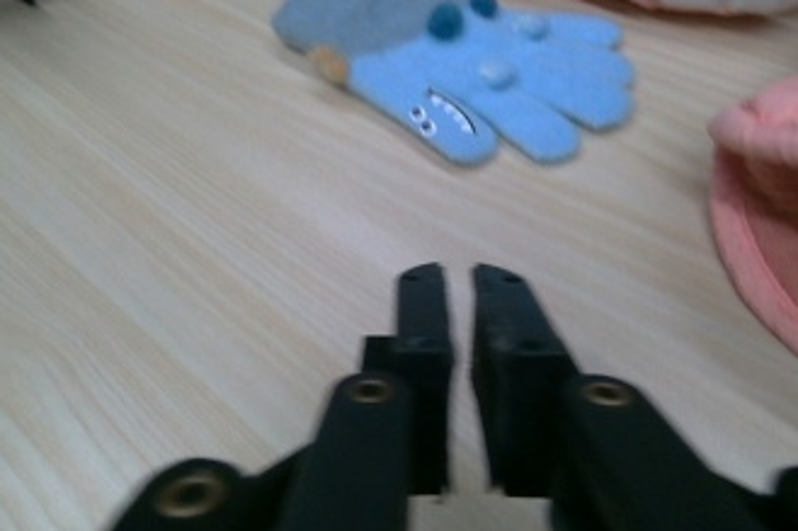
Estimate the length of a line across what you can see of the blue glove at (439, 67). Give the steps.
Real span: about 13.9 cm
Edge pixels: (276, 24), (625, 116)
Apparent span = sqrt((625 - 276)^2 + (116 - 24)^2) = 361 px
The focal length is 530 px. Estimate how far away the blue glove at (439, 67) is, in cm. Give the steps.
Depth = focal length * real span / apparent span = 530 * 13.9 / 361 = 20.4 cm
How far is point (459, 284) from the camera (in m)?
0.16
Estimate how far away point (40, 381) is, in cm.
15.3
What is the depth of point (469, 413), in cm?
12.7
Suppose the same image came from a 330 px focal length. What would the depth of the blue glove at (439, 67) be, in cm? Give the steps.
Depth = focal length * real span / apparent span = 330 * 13.9 / 361 = 12.7 cm
